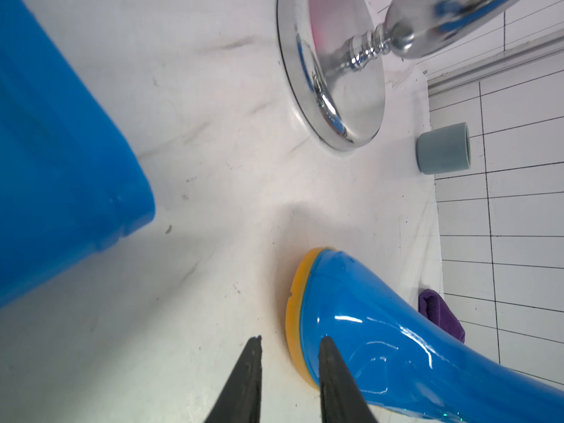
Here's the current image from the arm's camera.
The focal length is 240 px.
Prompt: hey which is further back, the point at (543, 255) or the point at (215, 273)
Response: the point at (543, 255)

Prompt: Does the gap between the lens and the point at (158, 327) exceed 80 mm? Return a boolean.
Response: true

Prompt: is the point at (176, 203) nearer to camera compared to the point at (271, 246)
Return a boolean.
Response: true

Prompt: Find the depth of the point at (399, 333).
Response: 145 mm

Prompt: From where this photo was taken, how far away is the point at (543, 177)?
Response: 479 mm

